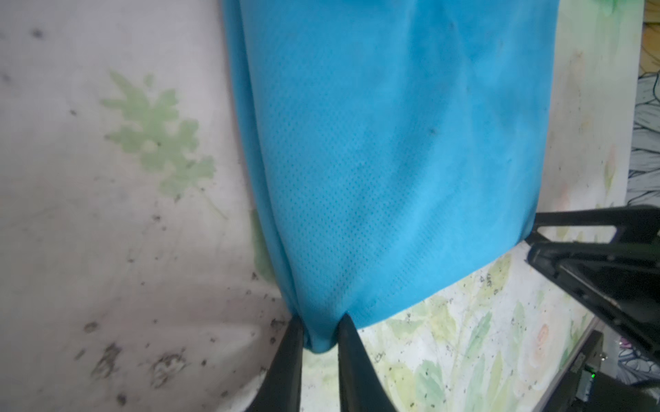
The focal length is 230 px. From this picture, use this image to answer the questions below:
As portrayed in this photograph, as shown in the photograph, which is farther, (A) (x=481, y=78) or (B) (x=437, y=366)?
(B) (x=437, y=366)

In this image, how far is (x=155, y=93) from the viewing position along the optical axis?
0.068 m

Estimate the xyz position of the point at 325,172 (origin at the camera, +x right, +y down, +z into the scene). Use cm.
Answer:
(0.1, -0.8, 7.6)

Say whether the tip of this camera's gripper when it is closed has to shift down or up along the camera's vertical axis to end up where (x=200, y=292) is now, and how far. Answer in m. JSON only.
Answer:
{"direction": "up", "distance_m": 0.021}

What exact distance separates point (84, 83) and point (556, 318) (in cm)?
42.3

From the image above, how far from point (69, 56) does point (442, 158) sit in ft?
0.385

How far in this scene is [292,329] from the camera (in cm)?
8.3

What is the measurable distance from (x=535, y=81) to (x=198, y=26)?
0.175 meters

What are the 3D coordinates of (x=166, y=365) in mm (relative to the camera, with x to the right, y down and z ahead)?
(-50, 51, 75)

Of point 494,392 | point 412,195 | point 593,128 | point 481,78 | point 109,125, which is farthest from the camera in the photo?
point 593,128

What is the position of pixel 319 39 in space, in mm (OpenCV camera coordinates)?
(-1, -45, 70)

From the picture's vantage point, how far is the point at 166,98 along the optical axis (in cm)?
6.9

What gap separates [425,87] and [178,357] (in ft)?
0.405

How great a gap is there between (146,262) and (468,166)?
0.126 m

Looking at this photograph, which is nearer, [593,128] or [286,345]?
[286,345]

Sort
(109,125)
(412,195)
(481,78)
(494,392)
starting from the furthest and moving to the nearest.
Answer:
(494,392) → (481,78) → (412,195) → (109,125)

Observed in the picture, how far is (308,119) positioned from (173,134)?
42mm

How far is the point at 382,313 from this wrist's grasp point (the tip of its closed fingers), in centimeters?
2.8

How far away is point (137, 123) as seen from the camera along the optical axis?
0.066 m

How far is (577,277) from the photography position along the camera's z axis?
0.133 meters

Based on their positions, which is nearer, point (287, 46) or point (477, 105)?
point (287, 46)

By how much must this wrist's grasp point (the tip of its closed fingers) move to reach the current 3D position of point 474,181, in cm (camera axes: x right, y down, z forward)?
(7.0, -5.8, 1.1)

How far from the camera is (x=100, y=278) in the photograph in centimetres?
6.5

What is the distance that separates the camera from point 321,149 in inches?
2.95

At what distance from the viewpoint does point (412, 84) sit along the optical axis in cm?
8.4

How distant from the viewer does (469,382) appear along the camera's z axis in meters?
0.178

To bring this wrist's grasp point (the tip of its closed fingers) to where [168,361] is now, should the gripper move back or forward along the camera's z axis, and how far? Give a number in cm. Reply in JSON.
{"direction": "back", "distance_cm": 1.8}
